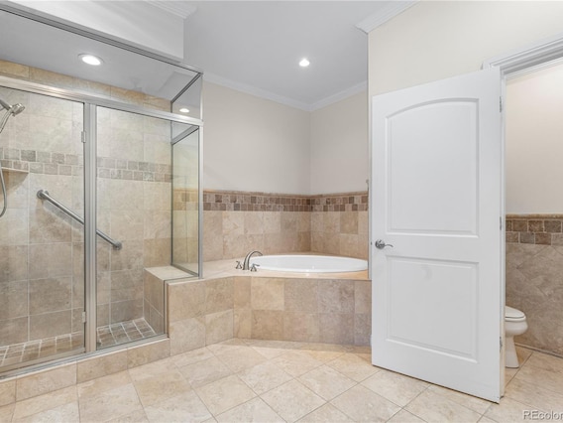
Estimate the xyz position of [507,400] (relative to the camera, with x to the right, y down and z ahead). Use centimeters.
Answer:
(129, 108, 170)

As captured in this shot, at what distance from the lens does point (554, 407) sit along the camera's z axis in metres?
1.65

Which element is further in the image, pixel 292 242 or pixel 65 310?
pixel 292 242

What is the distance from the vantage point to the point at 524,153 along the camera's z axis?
2511mm

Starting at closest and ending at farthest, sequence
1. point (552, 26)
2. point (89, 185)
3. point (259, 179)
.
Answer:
point (552, 26), point (89, 185), point (259, 179)

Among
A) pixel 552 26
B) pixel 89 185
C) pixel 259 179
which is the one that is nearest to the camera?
pixel 552 26

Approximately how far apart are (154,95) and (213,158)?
1094 mm

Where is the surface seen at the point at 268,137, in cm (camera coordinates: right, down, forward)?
(-18, -98, 380)

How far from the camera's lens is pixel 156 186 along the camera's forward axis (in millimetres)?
2541

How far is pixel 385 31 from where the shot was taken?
2.29m

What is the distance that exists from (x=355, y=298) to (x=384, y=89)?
5.47 feet

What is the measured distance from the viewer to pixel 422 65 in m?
2.06

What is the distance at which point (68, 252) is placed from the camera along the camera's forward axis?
2.05 metres

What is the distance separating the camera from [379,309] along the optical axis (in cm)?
209

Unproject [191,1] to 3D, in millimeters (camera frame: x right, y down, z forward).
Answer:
(-666, -1547, 2092)

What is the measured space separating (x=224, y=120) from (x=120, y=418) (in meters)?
2.90

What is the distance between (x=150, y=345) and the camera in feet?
6.74

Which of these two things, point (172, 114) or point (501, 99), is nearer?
point (501, 99)

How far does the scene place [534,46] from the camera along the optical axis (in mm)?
1595

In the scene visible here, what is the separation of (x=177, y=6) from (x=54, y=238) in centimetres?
195

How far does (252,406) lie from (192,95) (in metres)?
2.33

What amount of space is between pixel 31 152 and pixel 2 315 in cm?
116

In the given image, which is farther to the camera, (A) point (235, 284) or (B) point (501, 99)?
(A) point (235, 284)
